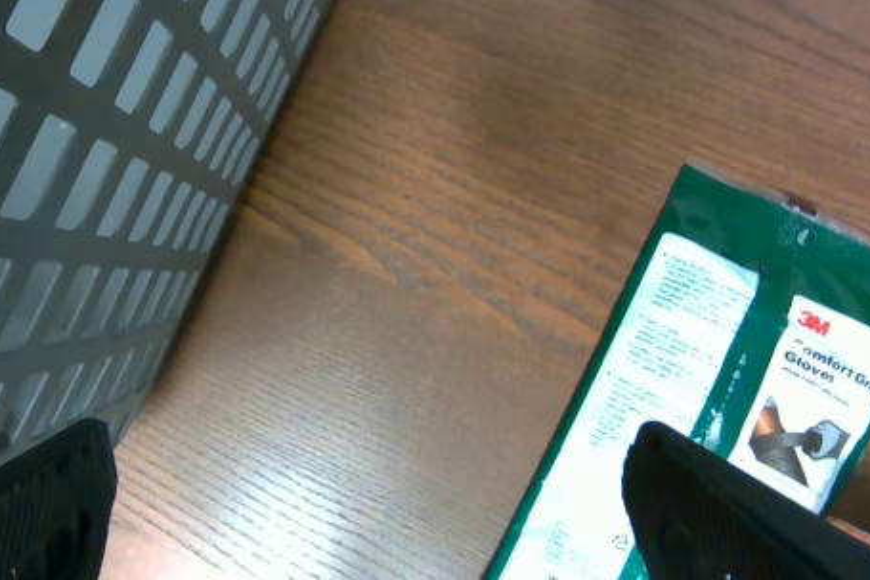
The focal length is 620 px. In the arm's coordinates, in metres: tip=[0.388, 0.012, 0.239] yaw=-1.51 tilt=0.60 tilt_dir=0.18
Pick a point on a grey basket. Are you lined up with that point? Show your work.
Grey basket: at (12, 148)
Spot straight below the gripper: (397, 362)
Offset right in the picture ≈ -0.078 m
Offset up in the picture ≈ 0.057 m
Picture right, in the arm's axes = (cos(yaw), sin(yaw)) = (cos(-1.51), sin(-1.51)) = (0.061, -0.998)
Picture up, in the arm's axes = (-sin(yaw), cos(yaw)) = (0.998, 0.061)
Move = offset right · picture right + offset up · picture up = -0.078 · (0.061, -0.998) + 0.057 · (0.998, 0.061) = (0.052, 0.081) m
New position = tip + move = (0.388, 0.012) + (0.052, 0.081) = (0.440, 0.093) m
Distance to move = √(0.052² + 0.081²) = 0.096 m
Lined up (within 0.02 m)? 0.096 ≥ 0.02, so no
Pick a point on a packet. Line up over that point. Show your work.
Packet: at (761, 339)
Spot straight below the gripper: (397, 362)
Offset right in the picture ≈ 0.182 m
Offset up in the picture ≈ 0.015 m
Picture right, in the arm's axes = (cos(yaw), sin(yaw)) = (cos(-1.51), sin(-1.51)) = (0.061, -0.998)
Picture up, in the arm's axes = (-sin(yaw), cos(yaw)) = (0.998, 0.061)
Move = offset right · picture right + offset up · picture up = 0.182 · (0.061, -0.998) + 0.015 · (0.998, 0.061) = (0.026, -0.181) m
New position = tip + move = (0.388, 0.012) + (0.026, -0.181) = (0.414, -0.169) m
Distance to move = √(0.026² + (-0.181)²) = 0.183 m
Lined up already (within 0.02 m)? 0.183 ≥ 0.02, so no
